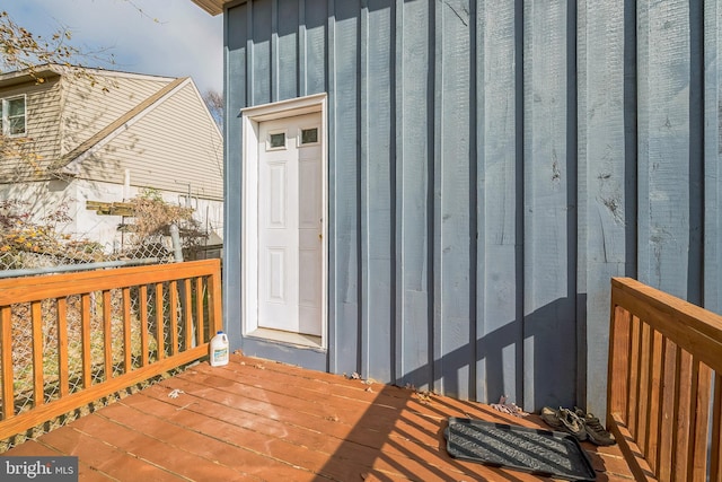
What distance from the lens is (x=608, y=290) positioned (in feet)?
6.42

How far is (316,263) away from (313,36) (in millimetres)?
1906

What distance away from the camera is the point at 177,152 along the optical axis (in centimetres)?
882

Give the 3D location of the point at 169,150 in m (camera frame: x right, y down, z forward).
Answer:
(-5.05, -2.39, 8.62)

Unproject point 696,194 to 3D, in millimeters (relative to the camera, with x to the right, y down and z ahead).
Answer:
(1840, -254, 1787)

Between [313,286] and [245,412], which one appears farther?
[313,286]

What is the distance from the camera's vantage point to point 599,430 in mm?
1826

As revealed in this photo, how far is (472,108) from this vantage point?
2.22m

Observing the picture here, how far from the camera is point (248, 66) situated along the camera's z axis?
2980mm

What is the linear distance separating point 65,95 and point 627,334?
1004 centimetres

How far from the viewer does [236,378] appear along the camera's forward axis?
2.57 m

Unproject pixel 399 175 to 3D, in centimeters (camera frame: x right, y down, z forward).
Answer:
(29, -48, 240)

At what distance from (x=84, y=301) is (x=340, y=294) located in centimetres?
168

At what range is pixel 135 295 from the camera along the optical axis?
481cm

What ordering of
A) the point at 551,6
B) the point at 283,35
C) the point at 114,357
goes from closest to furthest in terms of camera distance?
the point at 551,6, the point at 283,35, the point at 114,357

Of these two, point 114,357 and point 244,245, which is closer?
point 244,245

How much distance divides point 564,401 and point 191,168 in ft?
32.2

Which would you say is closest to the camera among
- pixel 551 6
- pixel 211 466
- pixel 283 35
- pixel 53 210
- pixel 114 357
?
pixel 211 466

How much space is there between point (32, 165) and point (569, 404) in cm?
990

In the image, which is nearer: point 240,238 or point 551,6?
point 551,6

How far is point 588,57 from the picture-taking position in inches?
77.7

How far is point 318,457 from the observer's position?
1.66 metres

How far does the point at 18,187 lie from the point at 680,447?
1084 cm
